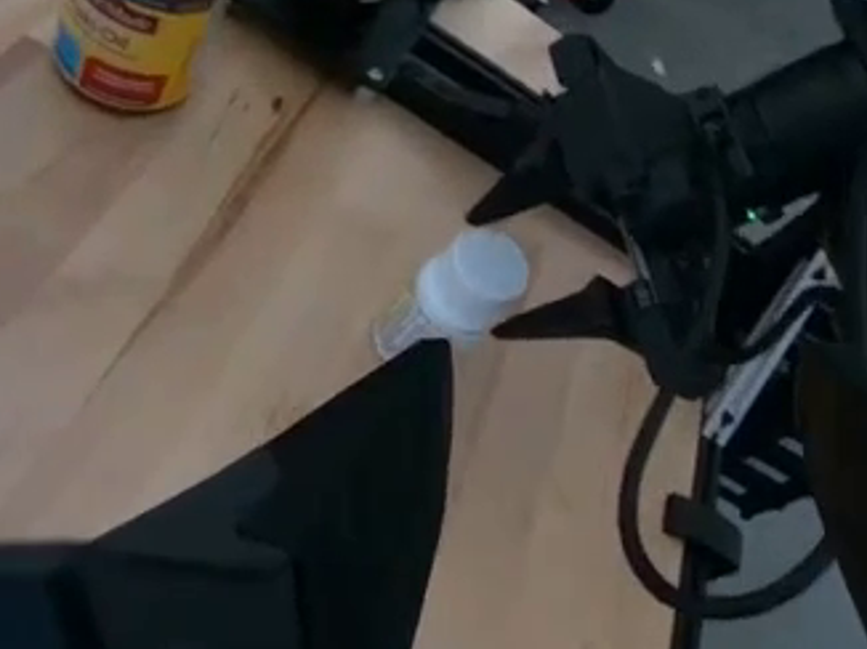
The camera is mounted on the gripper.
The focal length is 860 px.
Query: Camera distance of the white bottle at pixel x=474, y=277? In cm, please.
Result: 42.8 centimetres
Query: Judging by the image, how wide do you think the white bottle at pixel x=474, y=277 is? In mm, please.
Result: 47 millimetres
